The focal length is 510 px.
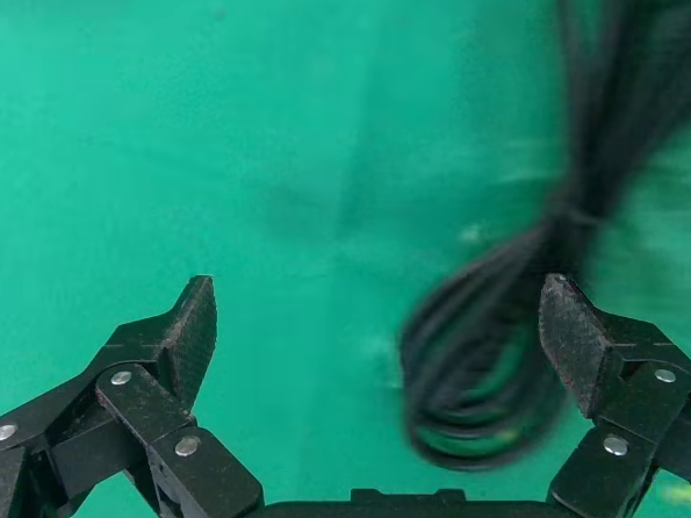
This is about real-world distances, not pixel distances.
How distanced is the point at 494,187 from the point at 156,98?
142 mm

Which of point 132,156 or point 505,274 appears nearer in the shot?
point 505,274

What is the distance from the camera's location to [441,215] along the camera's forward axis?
17.1cm

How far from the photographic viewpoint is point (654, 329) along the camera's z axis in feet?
0.398

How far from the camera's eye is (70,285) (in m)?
0.266

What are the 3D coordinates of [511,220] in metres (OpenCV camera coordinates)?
(0.053, -0.012, 0.162)

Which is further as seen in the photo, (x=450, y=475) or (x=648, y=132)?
(x=450, y=475)

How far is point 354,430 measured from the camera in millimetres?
212

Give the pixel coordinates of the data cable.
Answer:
(487, 387)

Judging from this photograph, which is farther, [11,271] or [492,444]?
[11,271]

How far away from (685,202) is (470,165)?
0.061 metres

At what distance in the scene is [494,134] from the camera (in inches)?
6.19

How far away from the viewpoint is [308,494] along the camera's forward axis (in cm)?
23.5

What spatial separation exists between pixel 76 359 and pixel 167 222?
0.117 metres

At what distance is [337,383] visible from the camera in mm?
210

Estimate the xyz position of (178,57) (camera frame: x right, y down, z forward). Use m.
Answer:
(-0.066, -0.080, 0.200)

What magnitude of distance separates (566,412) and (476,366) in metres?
0.033

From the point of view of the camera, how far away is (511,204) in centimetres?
16.1
